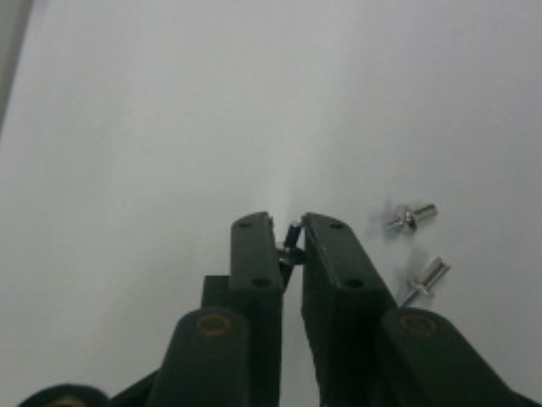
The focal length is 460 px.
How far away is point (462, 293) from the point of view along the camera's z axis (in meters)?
0.138

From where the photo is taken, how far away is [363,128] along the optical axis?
0.143m

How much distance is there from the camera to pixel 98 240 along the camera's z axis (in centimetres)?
13.6

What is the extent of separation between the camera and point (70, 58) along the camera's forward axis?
0.142 metres

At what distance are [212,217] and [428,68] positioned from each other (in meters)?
0.081

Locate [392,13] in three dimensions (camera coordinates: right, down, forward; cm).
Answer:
(3.8, -5.9, 14.7)

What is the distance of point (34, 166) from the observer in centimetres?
13.8

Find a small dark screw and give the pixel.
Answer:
[293,240]

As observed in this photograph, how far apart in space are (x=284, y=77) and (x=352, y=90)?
0.021m

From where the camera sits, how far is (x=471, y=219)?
0.141m

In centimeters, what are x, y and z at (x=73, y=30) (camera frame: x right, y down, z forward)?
(-6.2, -5.4, 14.3)

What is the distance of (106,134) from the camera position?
0.140 metres

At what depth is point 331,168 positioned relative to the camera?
14.1 cm

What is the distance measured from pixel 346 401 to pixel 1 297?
113 mm

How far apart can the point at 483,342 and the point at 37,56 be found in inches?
6.37
